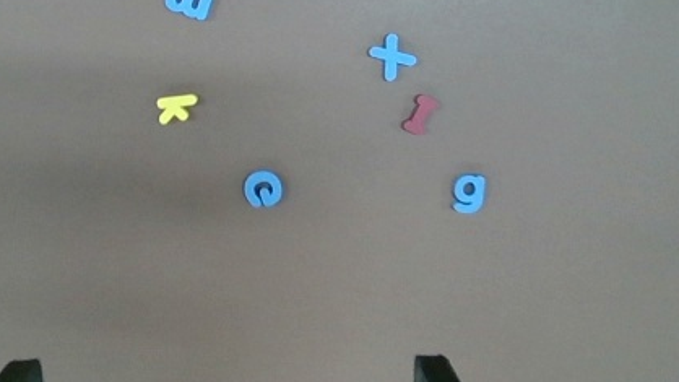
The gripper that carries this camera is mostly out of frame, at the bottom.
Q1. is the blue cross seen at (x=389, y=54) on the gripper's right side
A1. Yes

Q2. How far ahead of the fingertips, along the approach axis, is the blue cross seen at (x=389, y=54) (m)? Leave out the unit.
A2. 0.348

